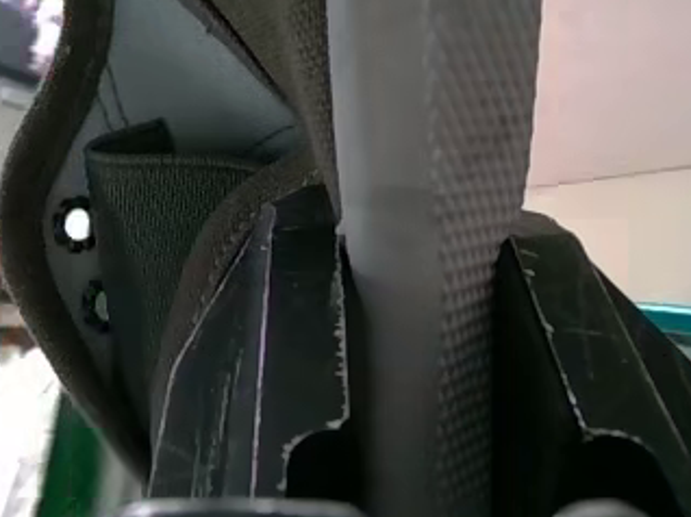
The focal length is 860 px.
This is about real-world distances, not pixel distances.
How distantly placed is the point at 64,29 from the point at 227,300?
7.0 centimetres

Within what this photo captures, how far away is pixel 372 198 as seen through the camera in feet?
0.22

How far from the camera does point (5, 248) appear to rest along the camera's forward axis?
5.56 inches

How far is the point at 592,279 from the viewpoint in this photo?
70 mm

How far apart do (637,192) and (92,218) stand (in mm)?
220

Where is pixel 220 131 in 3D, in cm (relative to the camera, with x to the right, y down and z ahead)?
(-1.8, -1.9, 12.4)

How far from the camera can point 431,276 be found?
6.9 cm

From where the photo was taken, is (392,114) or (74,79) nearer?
(392,114)

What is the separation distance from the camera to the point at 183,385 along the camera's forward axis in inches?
2.49

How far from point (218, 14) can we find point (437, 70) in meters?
0.03

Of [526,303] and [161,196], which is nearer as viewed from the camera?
[526,303]

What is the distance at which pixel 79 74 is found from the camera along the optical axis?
0.407ft

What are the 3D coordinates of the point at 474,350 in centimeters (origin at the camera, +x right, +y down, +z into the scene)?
(1.1, 0.8, 7.3)

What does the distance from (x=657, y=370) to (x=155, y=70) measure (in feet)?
0.27

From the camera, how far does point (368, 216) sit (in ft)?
0.22

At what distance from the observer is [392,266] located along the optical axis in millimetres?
69

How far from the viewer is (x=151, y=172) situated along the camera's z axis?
0.13 meters

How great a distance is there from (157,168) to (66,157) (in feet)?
0.05

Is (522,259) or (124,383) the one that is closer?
(522,259)

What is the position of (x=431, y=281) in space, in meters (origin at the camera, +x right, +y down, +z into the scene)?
(0.007, 0.002, 0.069)
